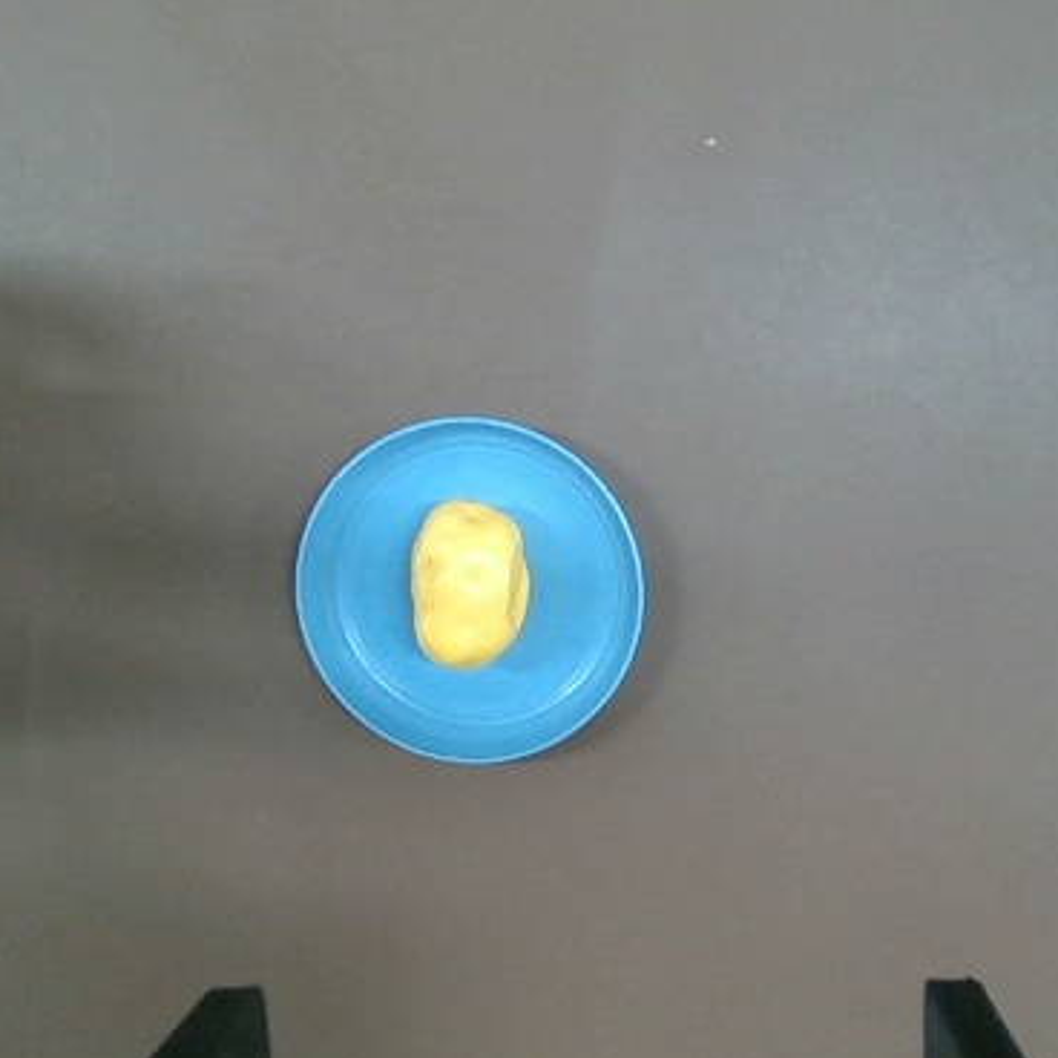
Q1. Longest side of the yellow-orange potato — how long in cm? Answer in a sentence.
A1. The overall length of the yellow-orange potato works out to 9.1 cm.

Q2. Need depth of the yellow-orange potato from the camera. (Unit: cm) Tell me briefly.
A2. The camera depth at the yellow-orange potato is 59.3 cm.

Q3. Quick check: the yellow-orange potato wider than 2.8 cm?
A3. yes

Q4. Can you measure the yellow-orange potato located at (470, 585) to the light-blue plate located at (579, 651) in cm? Answer in a sentence.
A4. The yellow-orange potato and the light-blue plate sit about 8.4 cm from each other.

